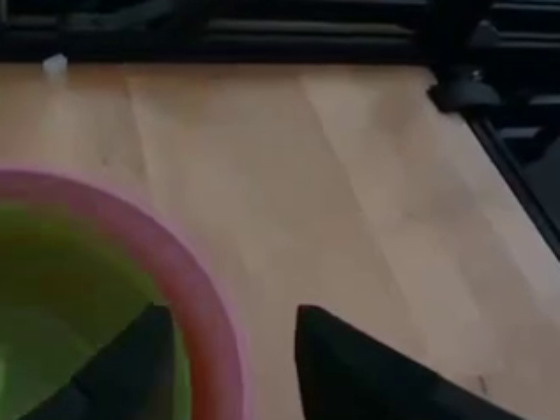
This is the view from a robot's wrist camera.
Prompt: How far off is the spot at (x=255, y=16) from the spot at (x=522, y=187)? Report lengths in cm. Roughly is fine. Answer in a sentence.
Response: I'd say 23 cm.

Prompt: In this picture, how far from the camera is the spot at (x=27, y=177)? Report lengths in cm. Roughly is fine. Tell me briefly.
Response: Approximately 18 cm.

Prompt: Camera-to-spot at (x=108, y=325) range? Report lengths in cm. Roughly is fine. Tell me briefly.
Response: About 19 cm.

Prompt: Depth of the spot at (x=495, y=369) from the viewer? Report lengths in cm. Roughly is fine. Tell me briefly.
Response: 32 cm, roughly.

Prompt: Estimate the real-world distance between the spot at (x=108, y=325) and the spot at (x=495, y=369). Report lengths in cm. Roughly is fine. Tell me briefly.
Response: Around 22 cm, point to point.

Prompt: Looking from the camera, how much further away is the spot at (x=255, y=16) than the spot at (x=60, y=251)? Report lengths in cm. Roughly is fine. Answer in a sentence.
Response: My estimate is 27 cm.

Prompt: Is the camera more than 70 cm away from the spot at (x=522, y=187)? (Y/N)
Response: N.

